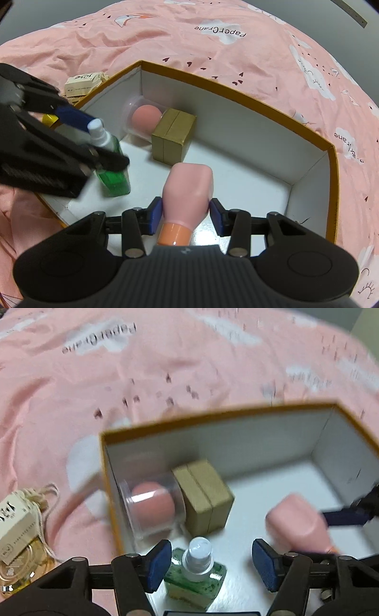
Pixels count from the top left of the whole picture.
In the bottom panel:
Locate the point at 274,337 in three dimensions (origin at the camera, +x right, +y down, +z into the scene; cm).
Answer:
(26.8, -41.9, 70.5)

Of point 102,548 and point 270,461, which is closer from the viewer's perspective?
point 102,548

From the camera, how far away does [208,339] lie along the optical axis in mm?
505

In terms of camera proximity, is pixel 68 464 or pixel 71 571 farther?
pixel 68 464

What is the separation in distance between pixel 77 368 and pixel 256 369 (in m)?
0.370

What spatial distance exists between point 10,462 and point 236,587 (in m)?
0.310

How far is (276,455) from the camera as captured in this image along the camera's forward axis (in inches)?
12.77

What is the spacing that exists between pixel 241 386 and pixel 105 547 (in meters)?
0.306

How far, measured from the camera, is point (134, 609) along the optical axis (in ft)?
0.205

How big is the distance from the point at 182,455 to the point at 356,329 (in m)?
2.651

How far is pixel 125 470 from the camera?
244mm

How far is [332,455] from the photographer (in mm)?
311

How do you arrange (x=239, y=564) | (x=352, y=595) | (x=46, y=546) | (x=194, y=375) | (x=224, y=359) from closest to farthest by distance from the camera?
(x=352, y=595) → (x=46, y=546) → (x=239, y=564) → (x=194, y=375) → (x=224, y=359)

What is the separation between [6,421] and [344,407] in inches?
18.25

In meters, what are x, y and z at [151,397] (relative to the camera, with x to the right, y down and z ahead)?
(-0.057, -0.096, 0.356)

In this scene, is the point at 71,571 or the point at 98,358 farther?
the point at 98,358

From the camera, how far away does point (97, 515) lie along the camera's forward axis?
0.251 m

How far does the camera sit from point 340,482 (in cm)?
30.0

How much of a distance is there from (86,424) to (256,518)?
234 millimetres

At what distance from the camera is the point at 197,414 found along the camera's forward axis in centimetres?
23.0

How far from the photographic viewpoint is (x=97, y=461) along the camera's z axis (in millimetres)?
259

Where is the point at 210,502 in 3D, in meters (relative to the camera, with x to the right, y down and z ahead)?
(0.020, 0.039, 0.232)

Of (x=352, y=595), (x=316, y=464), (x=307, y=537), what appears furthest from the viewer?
(x=316, y=464)
